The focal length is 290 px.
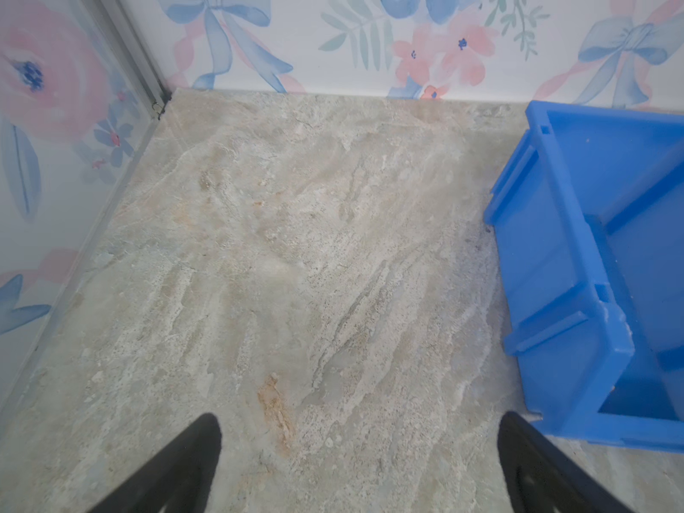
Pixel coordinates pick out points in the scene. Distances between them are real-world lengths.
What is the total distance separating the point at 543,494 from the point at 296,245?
0.26 m

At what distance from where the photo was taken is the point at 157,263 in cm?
29.5

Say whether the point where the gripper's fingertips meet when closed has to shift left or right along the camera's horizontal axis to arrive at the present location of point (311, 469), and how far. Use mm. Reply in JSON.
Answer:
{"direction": "left", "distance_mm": 27}

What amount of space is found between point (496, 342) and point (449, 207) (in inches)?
5.76

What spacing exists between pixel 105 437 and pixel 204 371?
76mm

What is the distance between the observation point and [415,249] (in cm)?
29.7

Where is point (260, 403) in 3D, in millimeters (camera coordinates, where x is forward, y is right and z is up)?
(231, -63, -109)

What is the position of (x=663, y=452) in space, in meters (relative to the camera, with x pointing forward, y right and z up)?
(0.202, 0.247, -0.141)

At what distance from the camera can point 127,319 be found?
26.9cm

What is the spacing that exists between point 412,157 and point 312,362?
0.851 ft

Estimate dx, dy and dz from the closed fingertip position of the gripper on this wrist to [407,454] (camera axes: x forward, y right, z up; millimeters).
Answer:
(117, 44, -86)

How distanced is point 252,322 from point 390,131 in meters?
0.29

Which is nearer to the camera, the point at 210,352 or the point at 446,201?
the point at 210,352

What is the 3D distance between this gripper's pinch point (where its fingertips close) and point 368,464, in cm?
14.7

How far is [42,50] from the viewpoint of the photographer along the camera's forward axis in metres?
0.32

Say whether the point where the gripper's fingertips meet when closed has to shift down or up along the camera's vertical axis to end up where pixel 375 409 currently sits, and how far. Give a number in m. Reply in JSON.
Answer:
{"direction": "down", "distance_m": 0.061}

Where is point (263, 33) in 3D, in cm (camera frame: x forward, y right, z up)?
(39.7, -10.3, 27.9)

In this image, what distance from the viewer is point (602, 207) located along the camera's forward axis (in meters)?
0.29

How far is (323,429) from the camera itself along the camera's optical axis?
0.22m

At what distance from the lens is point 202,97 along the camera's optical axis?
42.1cm

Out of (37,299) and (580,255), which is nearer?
(580,255)

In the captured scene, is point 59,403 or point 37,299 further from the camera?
point 37,299

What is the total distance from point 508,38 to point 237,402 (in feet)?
1.68

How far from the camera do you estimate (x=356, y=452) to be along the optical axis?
0.21 meters

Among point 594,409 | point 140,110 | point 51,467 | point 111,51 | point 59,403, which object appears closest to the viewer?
point 594,409

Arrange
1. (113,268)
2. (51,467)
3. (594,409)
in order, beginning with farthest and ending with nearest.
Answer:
(113,268), (51,467), (594,409)

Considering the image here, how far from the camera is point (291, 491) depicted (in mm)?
203
